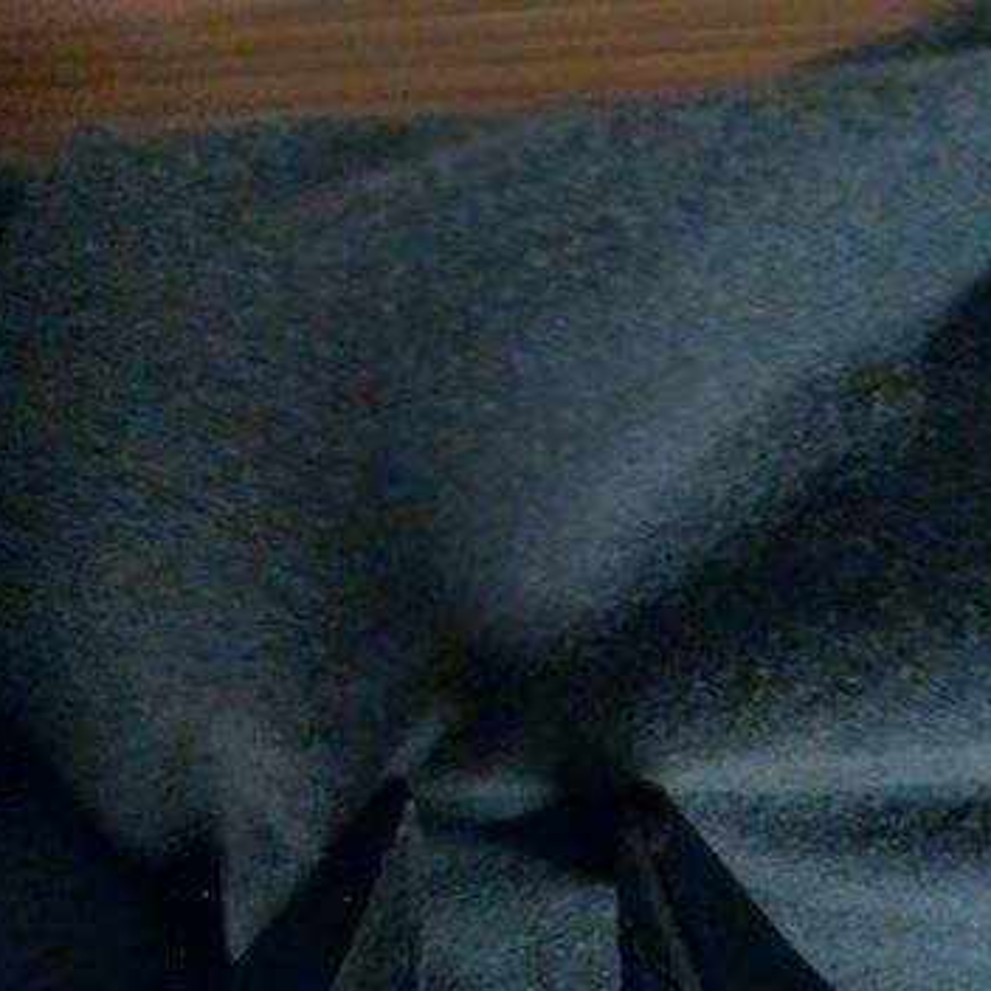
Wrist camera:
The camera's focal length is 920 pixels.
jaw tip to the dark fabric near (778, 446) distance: 5.1 centimeters
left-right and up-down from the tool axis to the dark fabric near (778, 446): 2.9 centimeters right, then 3.3 centimeters up
